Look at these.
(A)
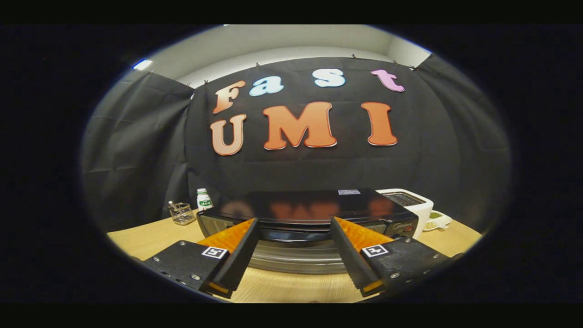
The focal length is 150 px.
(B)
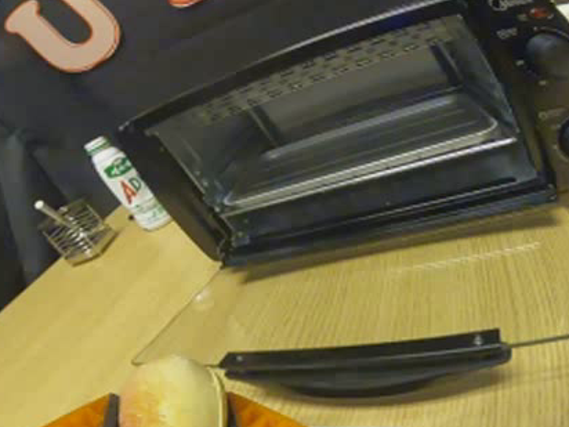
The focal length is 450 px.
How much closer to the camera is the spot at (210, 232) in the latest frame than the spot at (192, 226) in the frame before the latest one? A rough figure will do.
10 centimetres
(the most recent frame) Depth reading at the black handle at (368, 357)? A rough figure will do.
19 centimetres
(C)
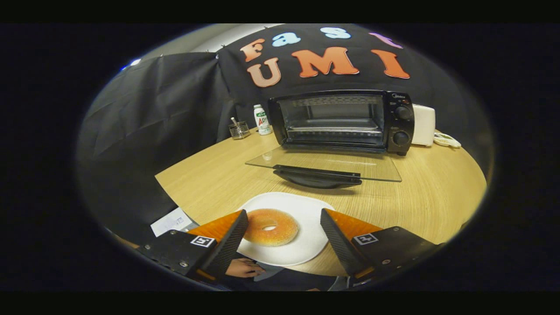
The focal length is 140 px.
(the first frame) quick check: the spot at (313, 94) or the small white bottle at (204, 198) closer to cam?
The small white bottle at (204, 198)
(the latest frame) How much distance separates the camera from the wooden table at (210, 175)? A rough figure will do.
41 centimetres
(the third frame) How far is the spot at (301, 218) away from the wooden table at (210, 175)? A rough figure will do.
34 centimetres
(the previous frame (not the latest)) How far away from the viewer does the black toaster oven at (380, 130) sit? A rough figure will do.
40 centimetres
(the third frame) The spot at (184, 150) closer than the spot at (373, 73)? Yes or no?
No
